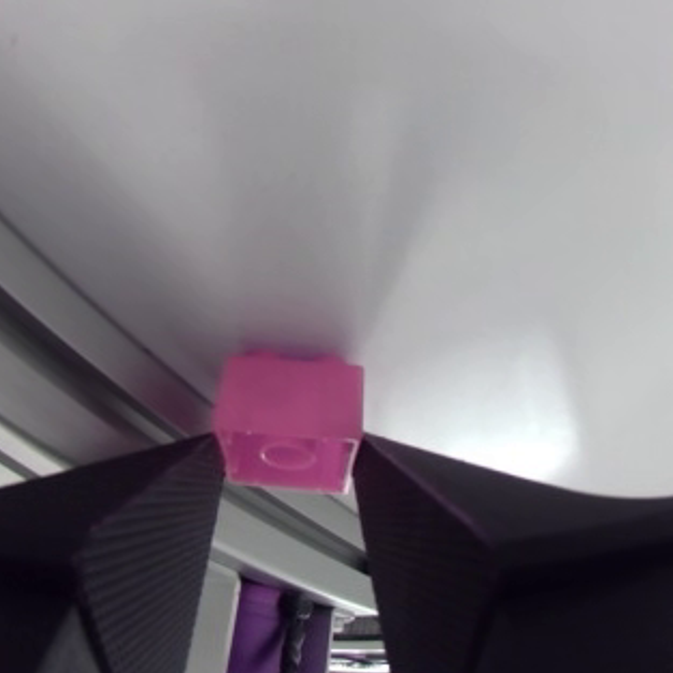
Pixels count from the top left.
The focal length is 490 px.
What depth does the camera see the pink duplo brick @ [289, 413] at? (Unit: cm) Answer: Roughly 9.6 cm from the viewpoint.
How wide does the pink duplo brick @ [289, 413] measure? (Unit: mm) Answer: 29 mm or so.
